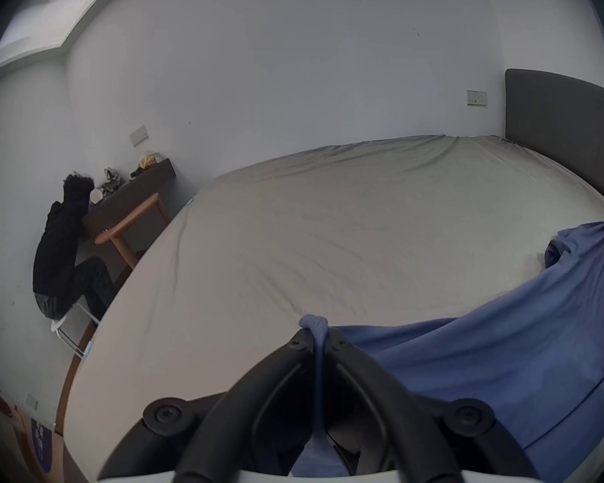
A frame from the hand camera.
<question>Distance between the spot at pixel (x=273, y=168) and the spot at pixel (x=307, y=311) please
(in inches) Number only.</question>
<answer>33.2</answer>
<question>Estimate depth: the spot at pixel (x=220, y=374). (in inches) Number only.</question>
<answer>10.7</answer>
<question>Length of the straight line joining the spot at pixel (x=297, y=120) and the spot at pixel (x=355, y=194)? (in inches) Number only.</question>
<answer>27.2</answer>
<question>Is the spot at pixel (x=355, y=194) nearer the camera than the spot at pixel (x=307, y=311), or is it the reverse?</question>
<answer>spot at pixel (x=307, y=311)</answer>
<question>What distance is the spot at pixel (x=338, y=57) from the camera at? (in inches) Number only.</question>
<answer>30.6</answer>
